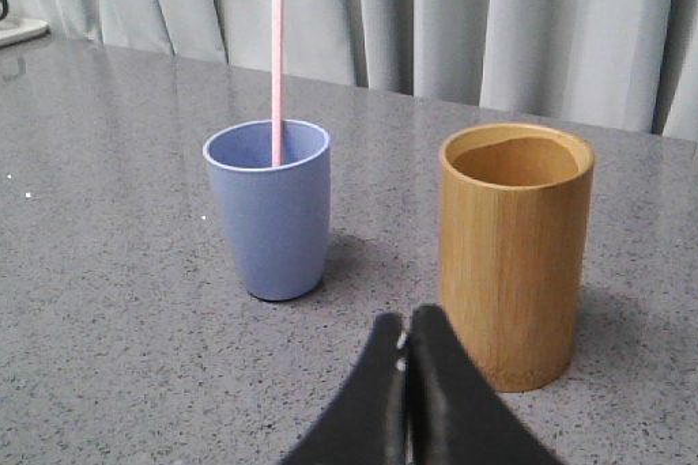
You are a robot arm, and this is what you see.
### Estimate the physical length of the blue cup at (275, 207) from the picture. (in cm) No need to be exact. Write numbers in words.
twelve centimetres

